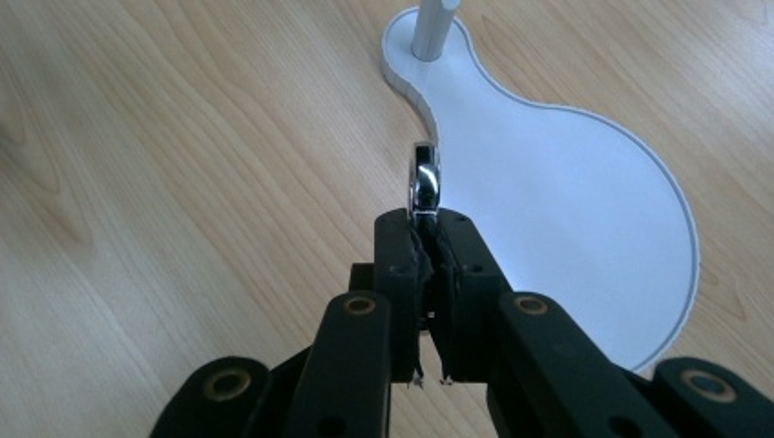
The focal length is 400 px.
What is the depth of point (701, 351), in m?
0.238
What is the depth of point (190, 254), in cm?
23.3
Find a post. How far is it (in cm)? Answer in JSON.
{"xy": [433, 22], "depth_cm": 22.4}
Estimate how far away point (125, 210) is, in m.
0.237
